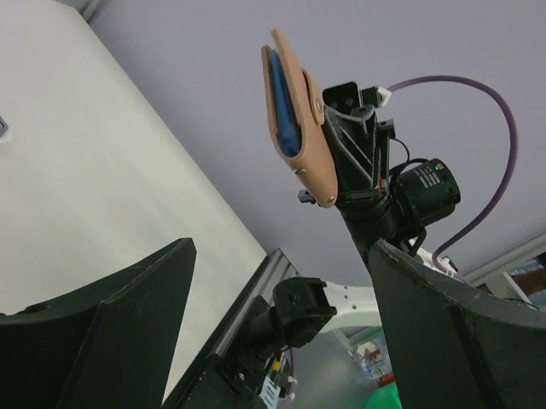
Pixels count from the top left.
If you measured straight from the card holder near [311, 137] to the point at [389, 135] with a ruler, what would you get? Answer: 0.16 m
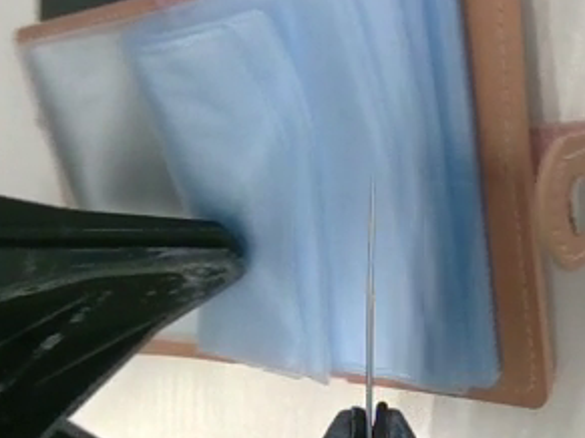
If you measured straight from the reddish-brown leather card holder near [503, 131] to the point at [278, 15] with a ruler, what would you get? Answer: 0.06 m
